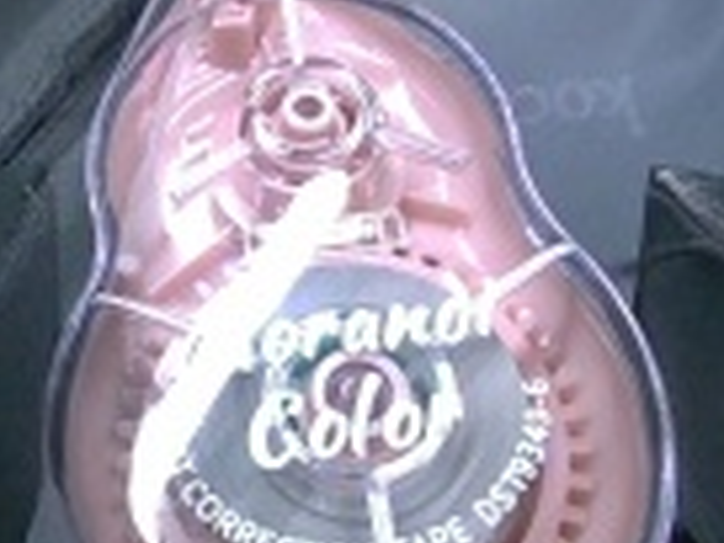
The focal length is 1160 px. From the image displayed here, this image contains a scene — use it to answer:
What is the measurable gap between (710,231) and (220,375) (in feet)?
0.132

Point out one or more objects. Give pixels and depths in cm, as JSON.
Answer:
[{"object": "correction tape", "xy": [348, 412], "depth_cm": 8.3}]

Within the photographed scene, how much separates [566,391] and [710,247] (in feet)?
0.054

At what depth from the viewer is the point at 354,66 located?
10.0 cm

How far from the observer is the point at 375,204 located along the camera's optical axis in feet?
0.301

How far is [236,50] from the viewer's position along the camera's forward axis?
0.100 meters

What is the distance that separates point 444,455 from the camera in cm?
8.4

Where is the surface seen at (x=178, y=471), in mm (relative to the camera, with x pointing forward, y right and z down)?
(82, -13, 14)

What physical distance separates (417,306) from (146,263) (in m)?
0.021

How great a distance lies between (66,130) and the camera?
0.475 ft

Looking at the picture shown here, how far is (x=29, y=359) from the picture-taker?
0.088 m

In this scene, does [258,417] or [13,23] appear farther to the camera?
[13,23]

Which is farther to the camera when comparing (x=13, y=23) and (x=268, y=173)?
(x=13, y=23)

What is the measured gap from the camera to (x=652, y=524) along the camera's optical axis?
0.287 ft

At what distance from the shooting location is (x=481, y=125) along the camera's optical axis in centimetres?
10.0

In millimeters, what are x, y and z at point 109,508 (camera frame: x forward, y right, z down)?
(83, -18, 17)
